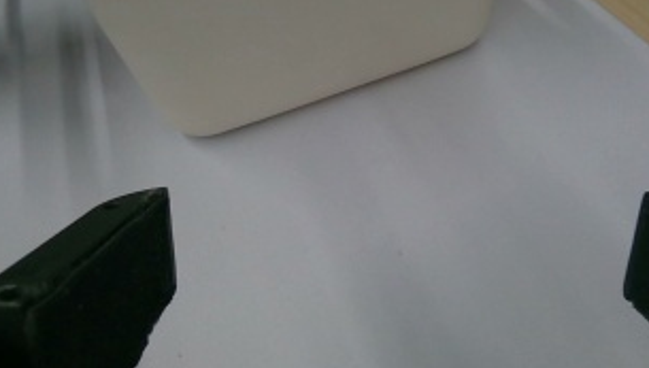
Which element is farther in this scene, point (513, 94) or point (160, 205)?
point (513, 94)

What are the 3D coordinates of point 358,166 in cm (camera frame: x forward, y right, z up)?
(29.4, 2.2, 1.1)

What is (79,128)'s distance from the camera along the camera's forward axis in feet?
1.106

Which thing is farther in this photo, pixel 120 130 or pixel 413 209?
pixel 120 130

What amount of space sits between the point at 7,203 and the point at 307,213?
0.194m

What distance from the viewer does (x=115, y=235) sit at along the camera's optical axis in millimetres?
74

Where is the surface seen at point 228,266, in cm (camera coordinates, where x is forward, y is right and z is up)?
(26.6, -5.3, -4.7)

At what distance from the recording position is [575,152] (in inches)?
11.15

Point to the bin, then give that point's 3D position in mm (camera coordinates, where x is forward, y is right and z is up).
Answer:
(286, 9), at (246, -20, 93)

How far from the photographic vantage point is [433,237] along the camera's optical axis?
0.262m

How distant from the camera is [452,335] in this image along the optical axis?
232mm

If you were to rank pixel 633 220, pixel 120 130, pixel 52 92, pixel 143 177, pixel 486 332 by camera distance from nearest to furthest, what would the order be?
pixel 486 332
pixel 633 220
pixel 143 177
pixel 120 130
pixel 52 92

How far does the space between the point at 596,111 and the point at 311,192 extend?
19.9 cm

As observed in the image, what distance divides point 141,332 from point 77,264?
0.072ft

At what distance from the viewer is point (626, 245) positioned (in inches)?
9.71

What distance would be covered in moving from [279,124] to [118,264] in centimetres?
25.2

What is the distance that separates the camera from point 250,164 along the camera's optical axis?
304 mm

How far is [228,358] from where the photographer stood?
23.9 cm
